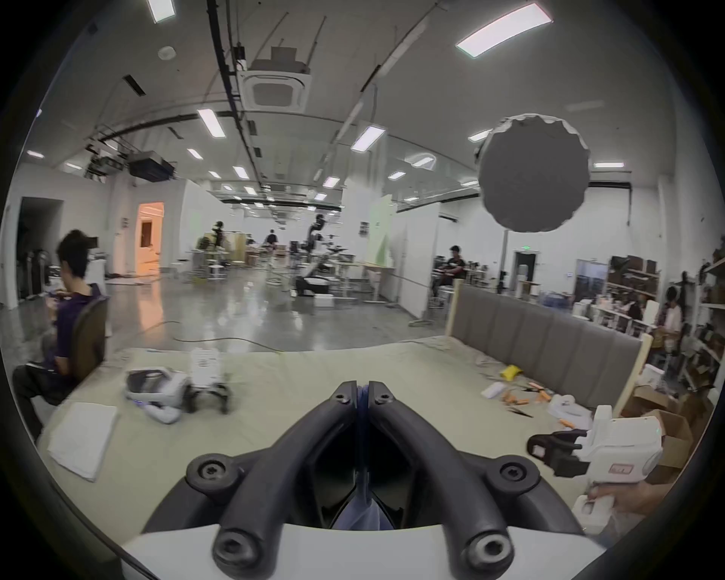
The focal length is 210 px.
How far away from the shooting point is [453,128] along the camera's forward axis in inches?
155.37

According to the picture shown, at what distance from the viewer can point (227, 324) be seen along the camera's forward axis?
7.678ft

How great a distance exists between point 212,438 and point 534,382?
4.240 feet

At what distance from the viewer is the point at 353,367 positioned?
914 millimetres

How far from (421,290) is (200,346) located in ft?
9.481

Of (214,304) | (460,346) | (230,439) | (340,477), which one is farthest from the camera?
(214,304)

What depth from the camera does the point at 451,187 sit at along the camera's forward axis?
6920mm

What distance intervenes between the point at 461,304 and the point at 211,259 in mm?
5906

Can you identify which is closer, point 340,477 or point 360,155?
point 340,477

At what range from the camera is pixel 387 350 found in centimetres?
110.4

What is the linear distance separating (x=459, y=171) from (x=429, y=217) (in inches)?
200.55

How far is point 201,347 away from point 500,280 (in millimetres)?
2788

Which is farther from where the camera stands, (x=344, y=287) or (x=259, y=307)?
(x=344, y=287)

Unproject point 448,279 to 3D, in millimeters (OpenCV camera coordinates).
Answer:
(1689, -229, 4012)

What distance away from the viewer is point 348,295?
173.90 inches

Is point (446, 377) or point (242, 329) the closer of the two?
point (446, 377)

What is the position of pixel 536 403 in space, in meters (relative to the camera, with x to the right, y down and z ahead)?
(0.729, 0.472, 0.620)

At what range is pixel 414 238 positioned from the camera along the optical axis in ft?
10.907

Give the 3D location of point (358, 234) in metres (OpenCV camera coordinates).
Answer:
(-0.110, -1.547, 5.760)

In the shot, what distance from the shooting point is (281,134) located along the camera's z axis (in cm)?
483.9

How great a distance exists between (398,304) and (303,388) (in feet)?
10.474

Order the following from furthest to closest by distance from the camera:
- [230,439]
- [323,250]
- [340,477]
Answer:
[323,250] → [230,439] → [340,477]

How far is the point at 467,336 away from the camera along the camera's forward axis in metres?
1.184
